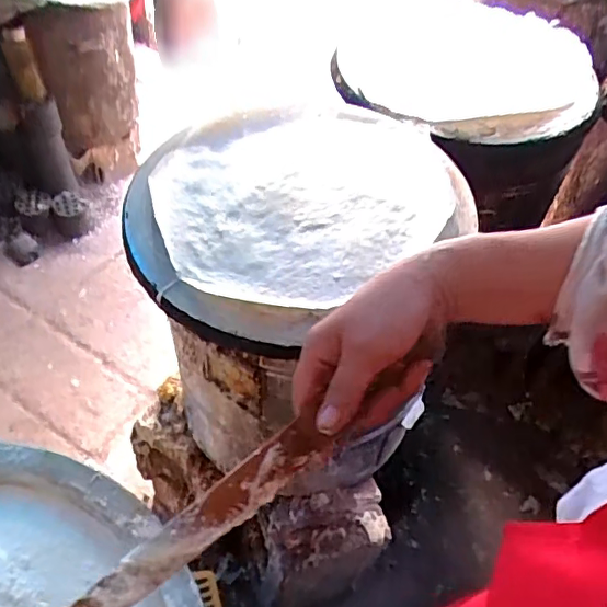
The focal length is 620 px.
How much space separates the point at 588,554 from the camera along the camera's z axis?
245 millimetres

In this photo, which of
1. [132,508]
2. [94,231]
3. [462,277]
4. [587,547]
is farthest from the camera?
[94,231]

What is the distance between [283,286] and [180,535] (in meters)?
0.269

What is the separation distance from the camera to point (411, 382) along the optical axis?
40.9 centimetres

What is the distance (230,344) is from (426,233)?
0.229 meters

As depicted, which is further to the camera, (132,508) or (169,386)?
(169,386)

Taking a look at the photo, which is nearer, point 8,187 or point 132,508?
point 132,508

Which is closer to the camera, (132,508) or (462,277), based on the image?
(462,277)

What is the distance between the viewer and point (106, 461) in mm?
1311

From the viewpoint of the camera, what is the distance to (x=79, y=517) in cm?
64.0

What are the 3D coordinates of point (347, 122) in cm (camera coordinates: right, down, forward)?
(5.4, -22.1, 75.4)

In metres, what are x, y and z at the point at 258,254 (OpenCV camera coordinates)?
(-0.045, -0.049, 0.616)

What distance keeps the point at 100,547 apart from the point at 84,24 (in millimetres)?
1317

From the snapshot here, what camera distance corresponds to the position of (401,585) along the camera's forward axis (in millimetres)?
1179

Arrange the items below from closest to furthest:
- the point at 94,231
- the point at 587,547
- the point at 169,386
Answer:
the point at 587,547 → the point at 169,386 → the point at 94,231

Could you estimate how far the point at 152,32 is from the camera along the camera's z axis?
2186mm

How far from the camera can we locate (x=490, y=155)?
78.5 centimetres

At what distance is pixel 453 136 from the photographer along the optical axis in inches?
30.35

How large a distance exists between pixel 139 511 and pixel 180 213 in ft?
1.007

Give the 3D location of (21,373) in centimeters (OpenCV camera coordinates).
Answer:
(-66.7, 16.4, 145.9)

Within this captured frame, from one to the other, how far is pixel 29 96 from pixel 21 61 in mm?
110

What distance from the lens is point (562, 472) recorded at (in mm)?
1316

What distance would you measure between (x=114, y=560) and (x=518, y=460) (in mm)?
969
